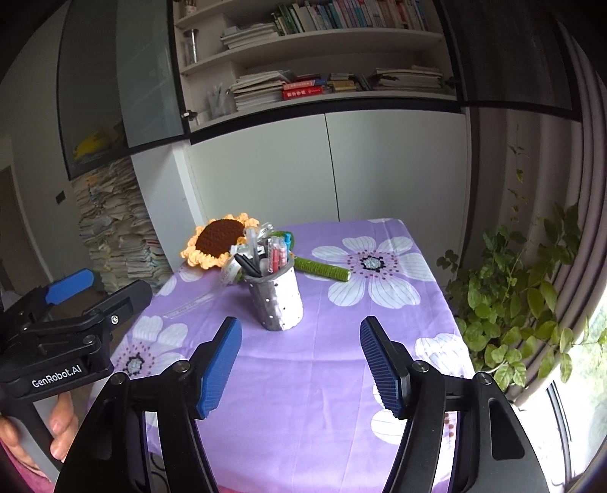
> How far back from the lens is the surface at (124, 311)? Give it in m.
0.105 m.
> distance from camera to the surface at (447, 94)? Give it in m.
0.583 m.
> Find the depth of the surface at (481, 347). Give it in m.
0.440 m.
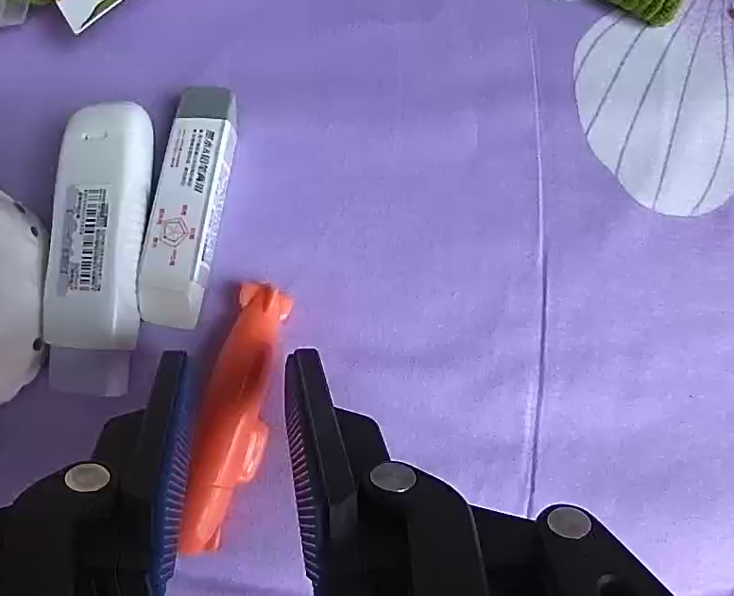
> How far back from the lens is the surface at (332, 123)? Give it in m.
0.152 m.
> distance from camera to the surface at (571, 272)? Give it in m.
0.142 m.
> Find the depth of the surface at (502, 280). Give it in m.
0.142 m.
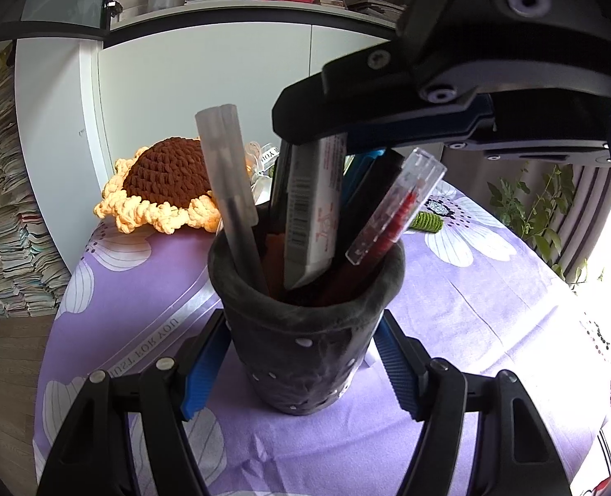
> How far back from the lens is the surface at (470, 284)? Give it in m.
0.211 m.
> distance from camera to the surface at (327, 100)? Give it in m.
0.054 m.
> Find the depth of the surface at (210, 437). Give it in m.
0.103 m.
